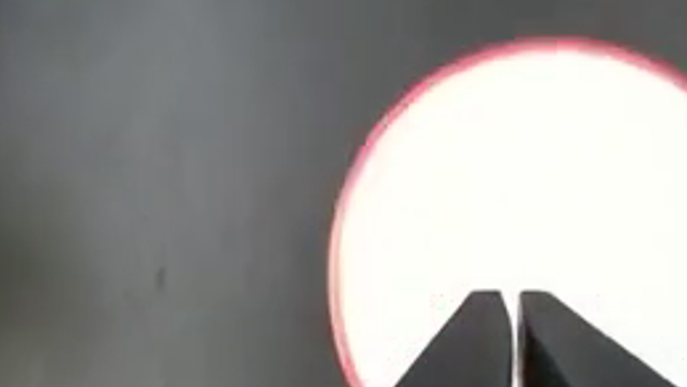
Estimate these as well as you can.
In camera coordinates, the spot at x=213, y=38 has a depth of 271 mm.
From the viewpoint of this photo, the spot at x=311, y=41 is 271 mm away.
The distance between the lens and the spot at x=290, y=186 is 265 mm.
Along the camera's viewing axis, the spot at x=141, y=377 is 258 mm out.
The spot at x=582, y=30 has a depth from the camera of 271 mm.
For the spot at x=507, y=94 versus the spot at x=213, y=139, the deeper object is the spot at x=213, y=139.
